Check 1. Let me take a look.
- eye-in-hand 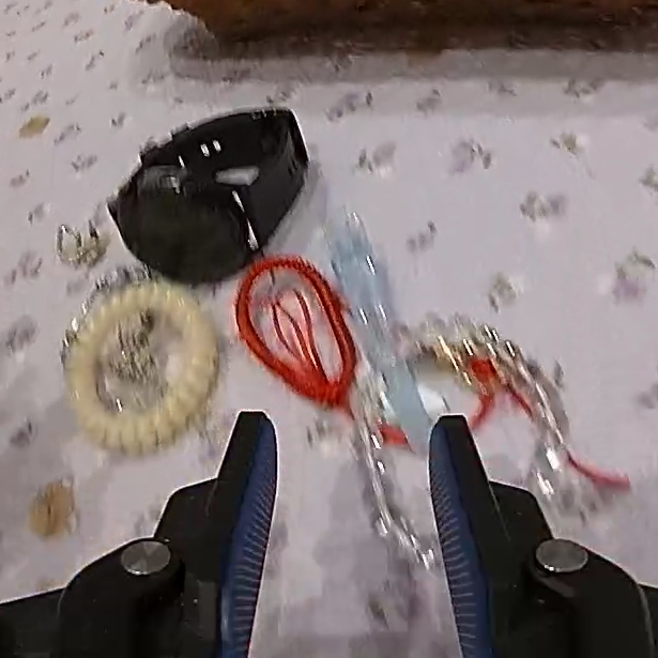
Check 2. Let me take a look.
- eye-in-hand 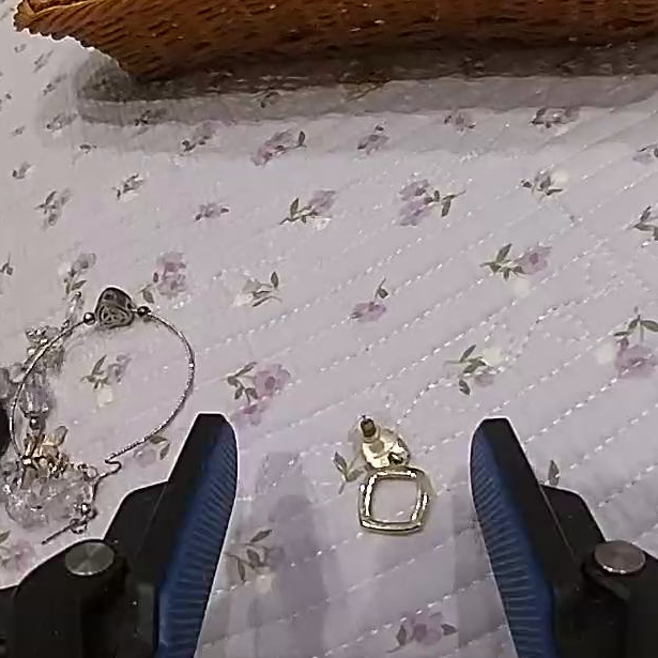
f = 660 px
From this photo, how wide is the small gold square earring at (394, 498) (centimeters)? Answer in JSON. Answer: {"value_cm": 1.4}
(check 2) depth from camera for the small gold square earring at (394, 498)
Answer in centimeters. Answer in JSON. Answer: {"value_cm": 13.3}
